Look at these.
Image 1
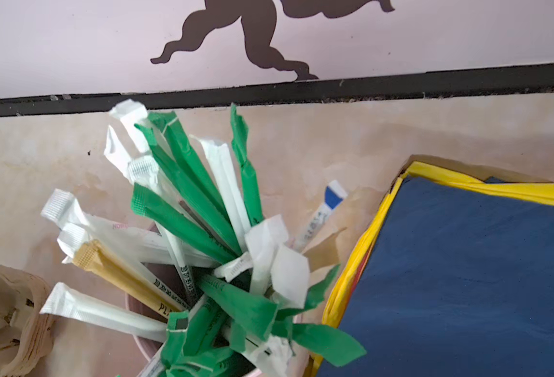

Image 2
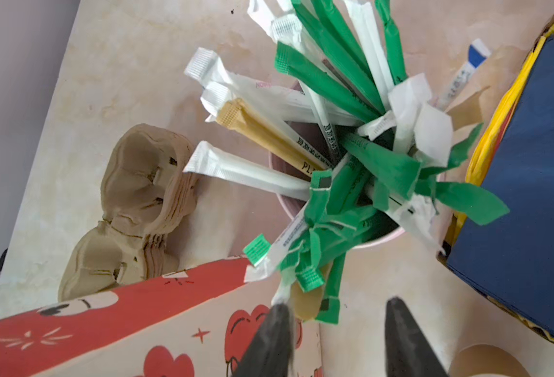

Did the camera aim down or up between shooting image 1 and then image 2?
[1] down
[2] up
1
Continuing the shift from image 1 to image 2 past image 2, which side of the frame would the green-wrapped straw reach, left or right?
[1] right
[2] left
1
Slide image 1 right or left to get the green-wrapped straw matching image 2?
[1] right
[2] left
1
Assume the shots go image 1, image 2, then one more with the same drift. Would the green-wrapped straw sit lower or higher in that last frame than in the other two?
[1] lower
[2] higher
2
